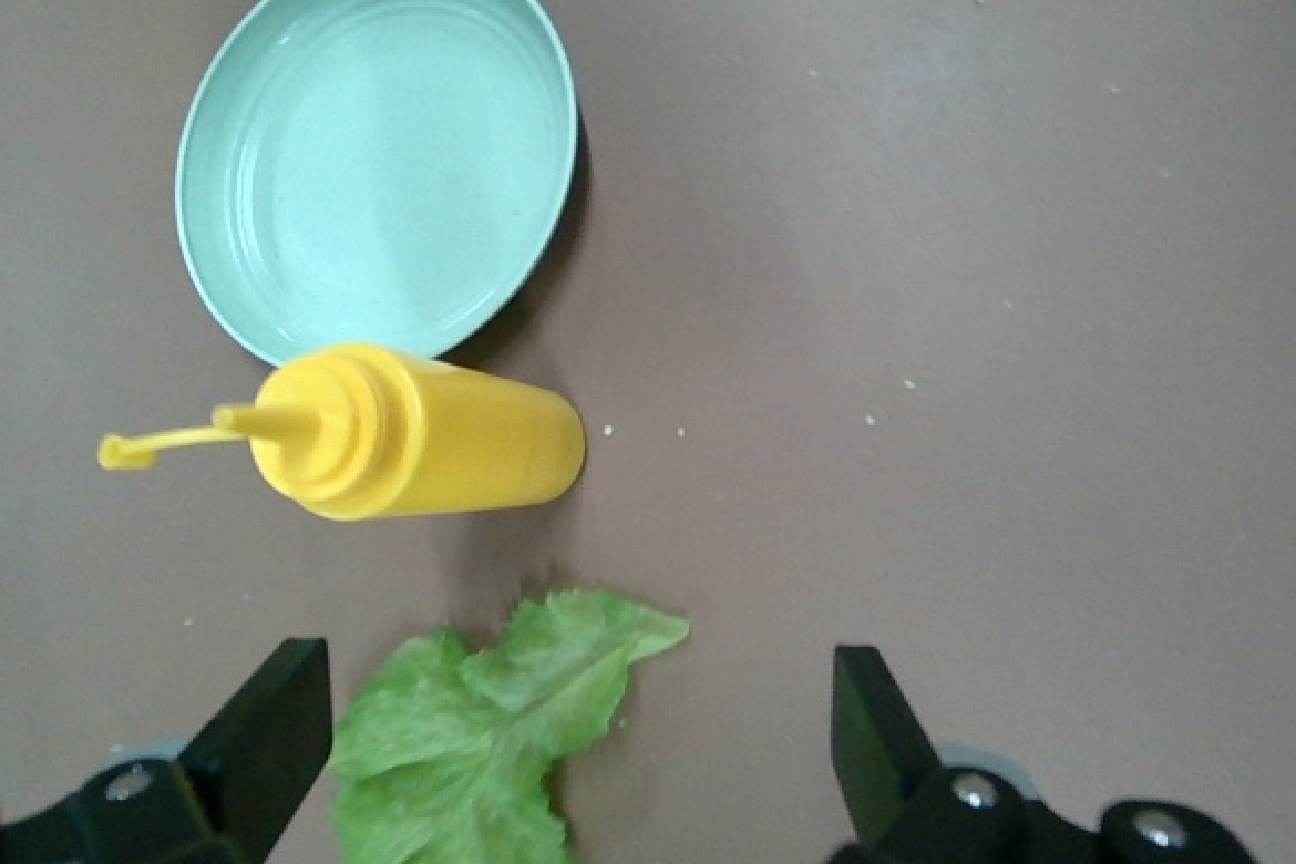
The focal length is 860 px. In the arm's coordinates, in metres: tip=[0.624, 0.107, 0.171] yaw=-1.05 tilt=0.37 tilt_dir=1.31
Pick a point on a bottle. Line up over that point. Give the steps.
Bottle: pixel (362, 430)
Going straight down, the gripper lands at: (737, 567)
Error right in the image ≈ -0.068 m
Error up in the image ≈ 0.048 m
Image right, in the arm's axes = (cos(yaw), sin(yaw)) = (cos(-1.05), sin(-1.05)) = (0.498, -0.867)
Image up, in the arm's axes = (-sin(yaw), cos(yaw)) = (0.867, 0.498)
Move = error right × image right + error up × image up = -0.068 × (0.498, -0.867) + 0.048 × (0.867, 0.498) = (0.008, 0.083) m
New position = tip + move = (0.624, 0.107) + (0.008, 0.083) = (0.632, 0.190) m
Distance to move = √(0.008² + 0.083²) = 0.083 m
Lined up to begin with (within 0.02 m)? 0.083 ≥ 0.02, so no
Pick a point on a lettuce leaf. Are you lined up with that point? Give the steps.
Lettuce leaf: pixel (450, 736)
Going straight down, the gripper lands at: (737, 567)
Error right in the image ≈ -0.114 m
Error up in the image ≈ -0.066 m
Image right, in the arm's axes = (cos(yaw), sin(yaw)) = (cos(-1.05), sin(-1.05)) = (0.498, -0.867)
Image up, in the arm's axes = (-sin(yaw), cos(yaw)) = (0.867, 0.498)
Move = error right × image right + error up × image up = -0.114 × (0.498, -0.867) + (-0.066) × (0.867, 0.498) = (-0.114, 0.066) m
New position = tip + move = (0.624, 0.107) + (-0.114, 0.066) = (0.510, 0.173) m
Distance to move = √((-0.114)² + 0.066²) = 0.132 m
Lined up (within 0.02 m)? 0.132 ≥ 0.02, so no
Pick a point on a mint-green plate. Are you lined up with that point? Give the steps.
Mint-green plate: pixel (377, 158)
Going straight down, the gripper lands at: (737, 567)
Error right in the image ≈ -0.160 m
Error up in the image ≈ 0.182 m
Image right, in the arm's axes = (cos(yaw), sin(yaw)) = (cos(-1.05), sin(-1.05)) = (0.498, -0.867)
Image up, in the arm's axes = (-sin(yaw), cos(yaw)) = (0.867, 0.498)
Move = error right × image right + error up × image up = -0.160 × (0.498, -0.867) + 0.182 × (0.867, 0.498) = (0.078, 0.229) m
New position = tip + move = (0.624, 0.107) + (0.078, 0.229) = (0.702, 0.336) m
Distance to move = √(0.078² + 0.229²) = 0.242 m
Lined up (within 0.02 m)? 0.242 ≥ 0.02, so no
